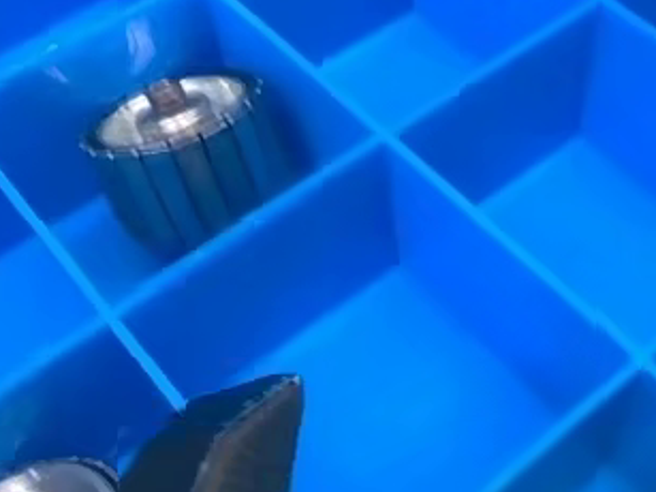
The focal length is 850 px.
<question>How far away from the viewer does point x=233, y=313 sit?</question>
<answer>The camera is separated from point x=233, y=313 by 143 mm.</answer>
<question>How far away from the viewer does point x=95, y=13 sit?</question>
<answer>The camera is separated from point x=95, y=13 by 219 mm.</answer>
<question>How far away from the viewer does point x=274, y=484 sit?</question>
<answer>The camera is separated from point x=274, y=484 by 93 mm.</answer>
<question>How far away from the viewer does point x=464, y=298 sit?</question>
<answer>The camera is separated from point x=464, y=298 by 146 mm.</answer>
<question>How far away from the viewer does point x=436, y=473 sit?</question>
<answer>The camera is separated from point x=436, y=473 by 135 mm.</answer>
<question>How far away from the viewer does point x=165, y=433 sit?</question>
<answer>The camera is separated from point x=165, y=433 by 85 mm.</answer>
